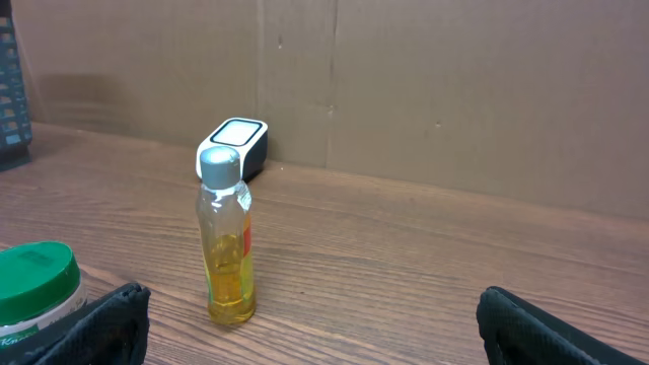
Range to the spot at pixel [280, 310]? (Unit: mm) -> 327mm
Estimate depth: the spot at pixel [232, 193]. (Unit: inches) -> 10.5in
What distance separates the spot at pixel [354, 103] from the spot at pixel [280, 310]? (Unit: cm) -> 39.5cm
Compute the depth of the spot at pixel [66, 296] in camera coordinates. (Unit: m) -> 0.241m
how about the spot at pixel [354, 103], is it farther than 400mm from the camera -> yep
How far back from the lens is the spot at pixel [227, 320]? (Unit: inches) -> 12.0in
